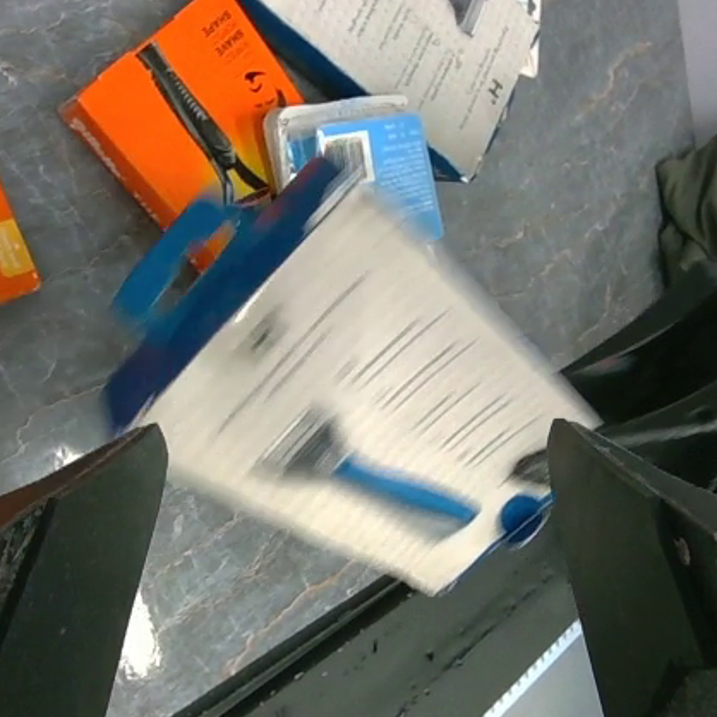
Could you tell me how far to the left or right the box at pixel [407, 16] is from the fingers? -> That's 27 mm to the right.
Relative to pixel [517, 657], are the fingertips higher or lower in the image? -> The fingertips are higher in the image.
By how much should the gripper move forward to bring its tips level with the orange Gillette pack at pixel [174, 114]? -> 188 mm more.
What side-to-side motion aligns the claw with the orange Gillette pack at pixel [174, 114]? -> Probably 80 mm to the left.
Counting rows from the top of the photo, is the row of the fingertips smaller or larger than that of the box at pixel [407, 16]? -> The row number is larger for the fingertips.
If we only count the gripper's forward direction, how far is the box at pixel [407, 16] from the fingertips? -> 291 mm from the fingertips.
